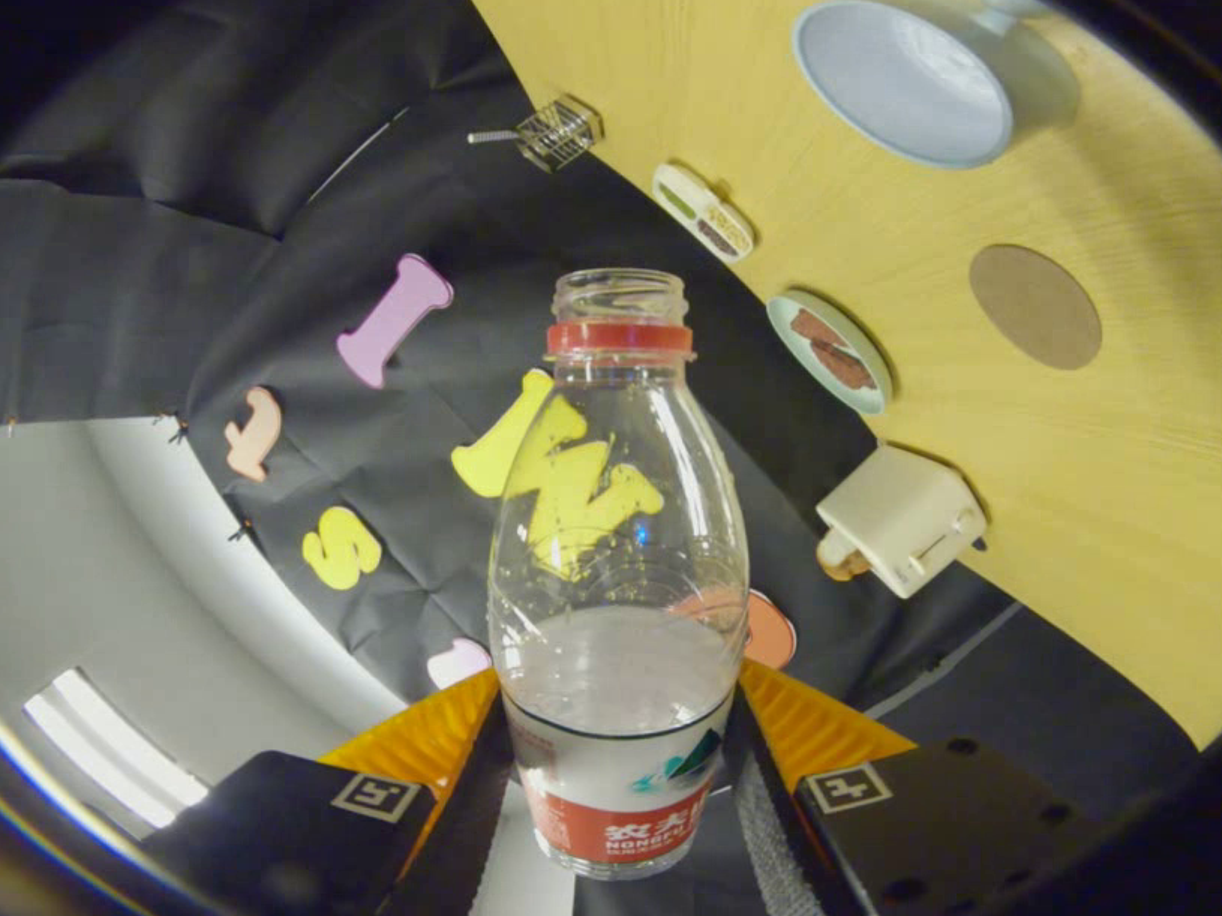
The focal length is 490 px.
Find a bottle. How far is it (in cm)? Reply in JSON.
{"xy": [619, 552], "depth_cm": 9.3}
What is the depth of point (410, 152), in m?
0.754
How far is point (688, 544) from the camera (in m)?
0.096
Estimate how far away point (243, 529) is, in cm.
117.1
